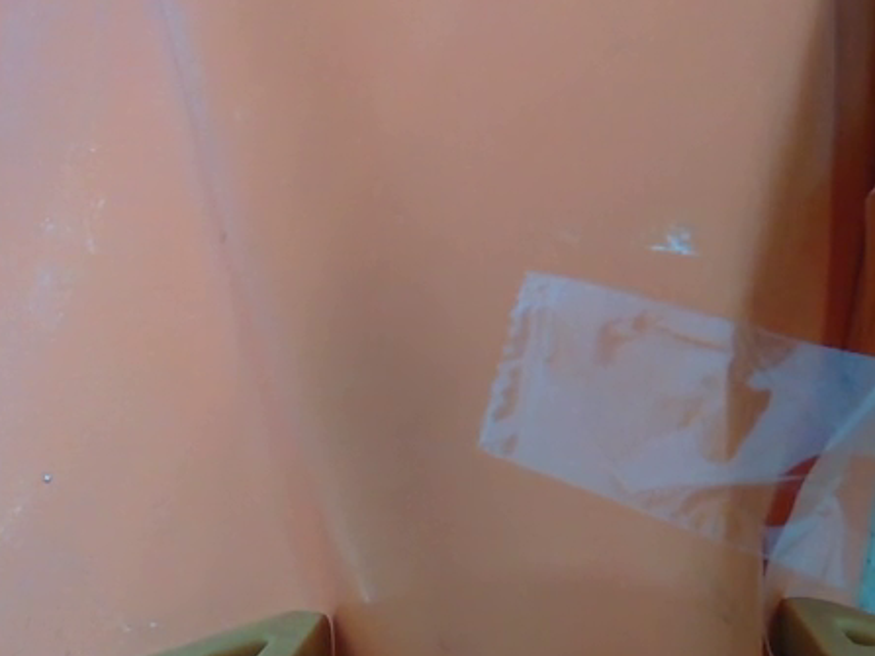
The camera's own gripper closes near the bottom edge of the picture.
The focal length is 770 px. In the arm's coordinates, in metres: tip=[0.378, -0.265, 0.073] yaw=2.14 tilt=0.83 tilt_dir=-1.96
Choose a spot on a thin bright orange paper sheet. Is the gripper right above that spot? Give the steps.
Thin bright orange paper sheet: pixel (513, 147)
Spot straight below the gripper: (548, 637)
Gap right in the image: about 0.007 m, after correcting for the viewing angle (in raw pixels, the point is left of the landing spot)
Gap up in the image: about 0.055 m
Image right, in the arm's axes = (cos(yaw), sin(yaw)) = (cos(2.14), sin(2.14)) = (-0.539, 0.842)
Image up, in the arm's axes = (-sin(yaw), cos(yaw)) = (-0.842, -0.539)
Move = gap right * image right + gap up * image up = 0.007 * (-0.539, 0.842) + 0.055 * (-0.842, -0.539) = (-0.050, -0.024) m
New position = tip + move = (0.378, -0.265) + (-0.050, -0.024) = (0.328, -0.289) m
Length of the move = sqrt((-0.050)^2 + (-0.024)^2) = 0.055 m
Lined up (within 0.02 m)? 0.055 >= 0.02, so no
